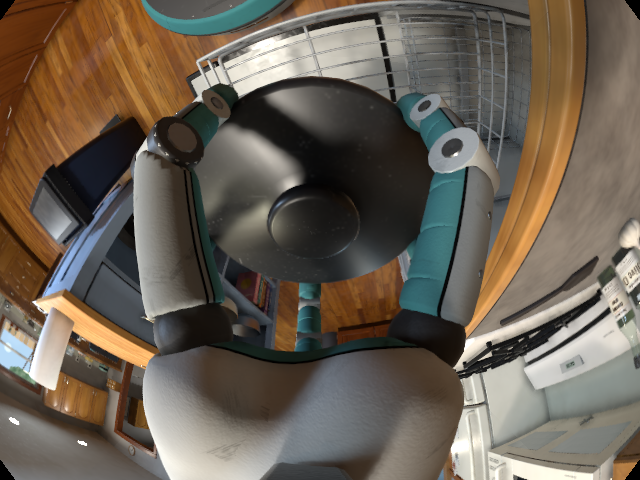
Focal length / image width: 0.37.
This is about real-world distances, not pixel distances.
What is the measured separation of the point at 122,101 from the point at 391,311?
2778 millimetres

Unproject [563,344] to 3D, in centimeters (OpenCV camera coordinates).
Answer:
(95.1, 40.8, 48.4)

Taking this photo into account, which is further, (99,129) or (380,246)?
(99,129)

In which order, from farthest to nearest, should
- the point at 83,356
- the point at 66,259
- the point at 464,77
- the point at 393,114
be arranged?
the point at 83,356 → the point at 66,259 → the point at 464,77 → the point at 393,114

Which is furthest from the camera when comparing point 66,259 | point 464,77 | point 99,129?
point 99,129

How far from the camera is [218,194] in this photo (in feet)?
0.390

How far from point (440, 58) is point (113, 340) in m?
1.506

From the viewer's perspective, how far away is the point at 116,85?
65.1 centimetres

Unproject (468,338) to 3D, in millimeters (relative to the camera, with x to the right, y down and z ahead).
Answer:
(295, 195, 370)

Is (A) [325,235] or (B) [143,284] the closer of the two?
(B) [143,284]

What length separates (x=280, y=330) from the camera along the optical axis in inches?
104.59

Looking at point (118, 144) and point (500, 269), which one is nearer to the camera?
point (500, 269)

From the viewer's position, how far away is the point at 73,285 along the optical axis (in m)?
0.355

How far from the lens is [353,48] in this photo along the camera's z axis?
1.923 feet

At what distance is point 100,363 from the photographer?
249.9 cm

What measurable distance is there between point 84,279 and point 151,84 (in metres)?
0.889

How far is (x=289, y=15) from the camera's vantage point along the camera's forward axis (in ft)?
1.913

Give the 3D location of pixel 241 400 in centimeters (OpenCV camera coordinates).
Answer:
(-1.3, 2.7, 3.1)

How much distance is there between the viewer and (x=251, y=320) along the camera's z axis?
1.280m

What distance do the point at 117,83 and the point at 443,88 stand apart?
4.820 feet

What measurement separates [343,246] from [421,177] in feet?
0.190

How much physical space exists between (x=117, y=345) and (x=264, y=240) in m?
0.927

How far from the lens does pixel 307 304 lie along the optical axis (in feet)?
0.574
